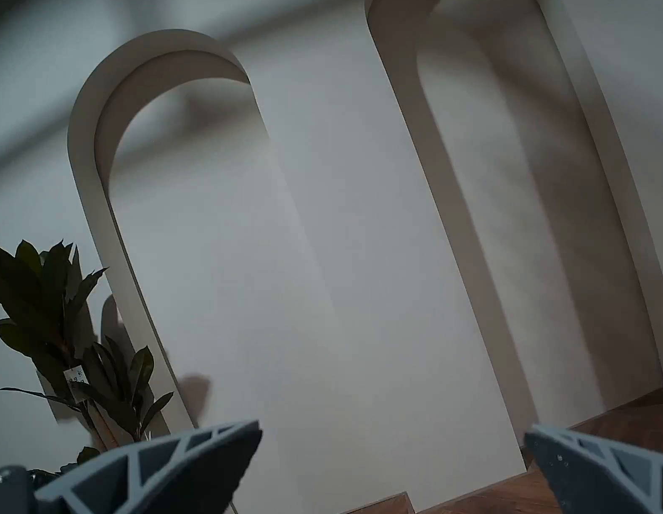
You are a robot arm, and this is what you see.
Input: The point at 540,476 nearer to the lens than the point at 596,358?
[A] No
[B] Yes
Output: [B] Yes
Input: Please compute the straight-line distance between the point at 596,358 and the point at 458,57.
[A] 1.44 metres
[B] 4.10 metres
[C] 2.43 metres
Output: [A] 1.44 metres
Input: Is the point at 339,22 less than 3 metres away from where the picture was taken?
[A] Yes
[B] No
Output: [A] Yes
